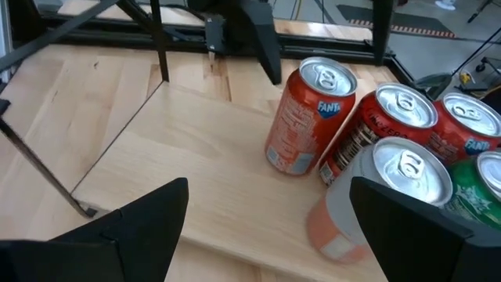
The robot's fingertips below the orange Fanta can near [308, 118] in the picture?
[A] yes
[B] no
[A] yes
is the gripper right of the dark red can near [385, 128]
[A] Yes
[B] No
[B] No
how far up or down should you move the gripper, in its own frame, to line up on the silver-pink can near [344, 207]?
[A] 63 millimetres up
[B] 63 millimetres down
[B] 63 millimetres down
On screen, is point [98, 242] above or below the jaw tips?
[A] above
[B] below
[B] below
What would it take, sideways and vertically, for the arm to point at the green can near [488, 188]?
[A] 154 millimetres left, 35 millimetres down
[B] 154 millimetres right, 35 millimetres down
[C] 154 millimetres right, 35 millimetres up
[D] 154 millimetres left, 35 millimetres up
[B] 154 millimetres right, 35 millimetres down
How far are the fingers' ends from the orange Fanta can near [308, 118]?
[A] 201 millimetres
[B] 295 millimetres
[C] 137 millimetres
[C] 137 millimetres
